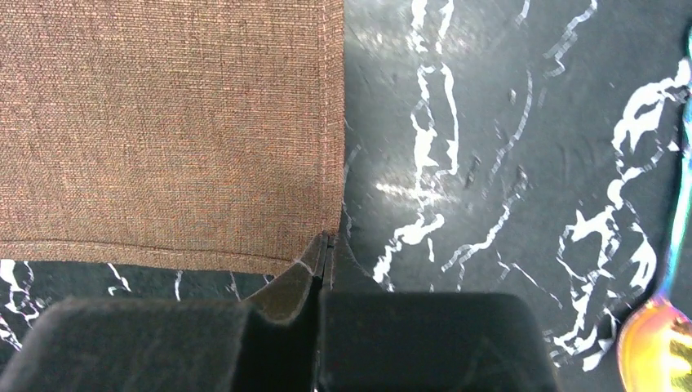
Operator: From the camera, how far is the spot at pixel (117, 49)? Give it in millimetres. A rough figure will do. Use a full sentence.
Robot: The spot at pixel (117, 49) is at a depth of 130 millimeters.
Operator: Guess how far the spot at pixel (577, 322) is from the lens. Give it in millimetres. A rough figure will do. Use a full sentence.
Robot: The distance between the lens and the spot at pixel (577, 322) is 182 millimeters.
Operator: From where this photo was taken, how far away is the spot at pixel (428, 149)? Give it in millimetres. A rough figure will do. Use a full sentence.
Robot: The picture puts the spot at pixel (428, 149) at a depth of 148 millimeters.
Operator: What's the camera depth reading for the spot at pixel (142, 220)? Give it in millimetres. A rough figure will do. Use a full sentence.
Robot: The estimated depth of the spot at pixel (142, 220) from the camera is 153 millimeters.
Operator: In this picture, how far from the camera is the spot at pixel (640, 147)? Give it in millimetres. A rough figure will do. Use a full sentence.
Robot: The range from the camera to the spot at pixel (640, 147) is 151 millimeters.
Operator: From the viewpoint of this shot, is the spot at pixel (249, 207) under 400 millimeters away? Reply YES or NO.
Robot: YES.
